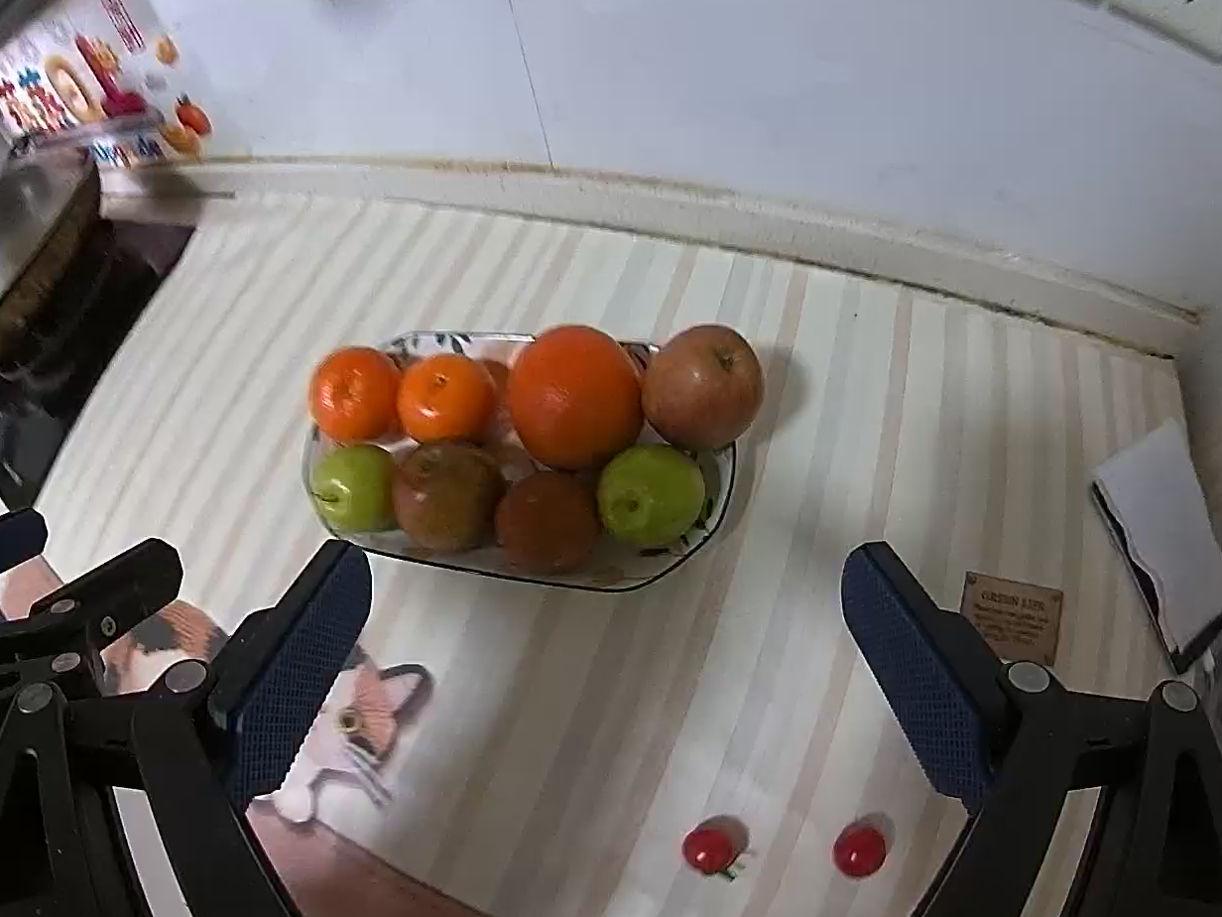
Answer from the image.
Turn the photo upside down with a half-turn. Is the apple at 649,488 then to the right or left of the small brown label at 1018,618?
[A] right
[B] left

A

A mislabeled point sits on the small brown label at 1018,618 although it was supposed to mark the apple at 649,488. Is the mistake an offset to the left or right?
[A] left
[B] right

B

